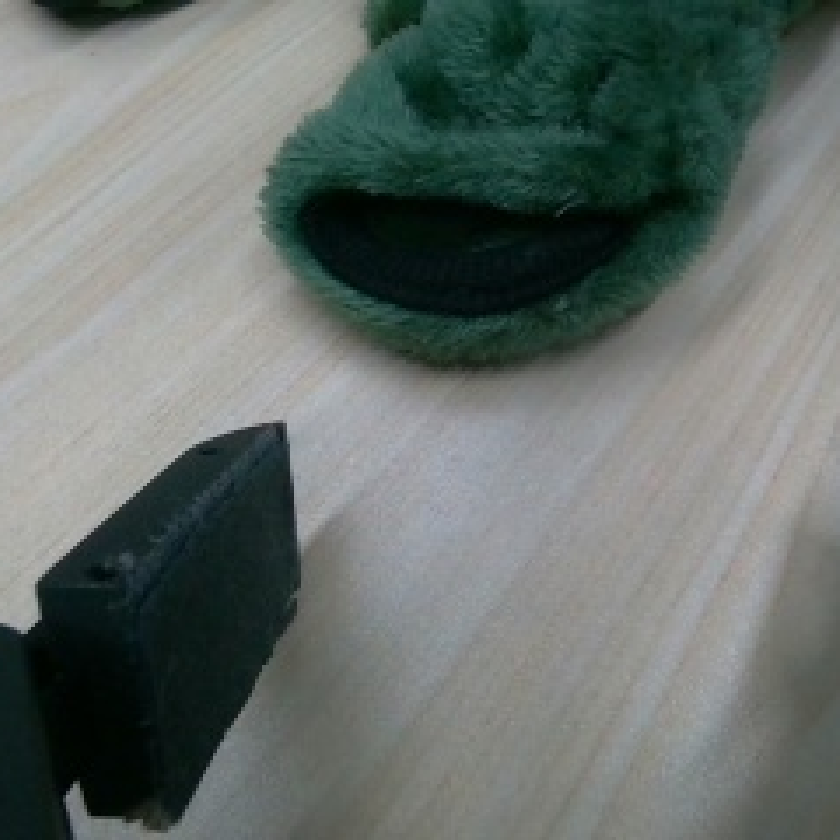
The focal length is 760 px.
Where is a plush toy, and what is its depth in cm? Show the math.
Location: (498, 183)
Edge pixels: (267, 182), (726, 182)
Apparent size = 726 - 267 = 459 px
Physical size ≈ 6.8 cm
Distance = focal length · physical size / apparent size = 760 · 6.8 / 459 = 11.3 cm
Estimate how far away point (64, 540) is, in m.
0.107
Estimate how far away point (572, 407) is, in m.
0.116
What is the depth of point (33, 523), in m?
0.108
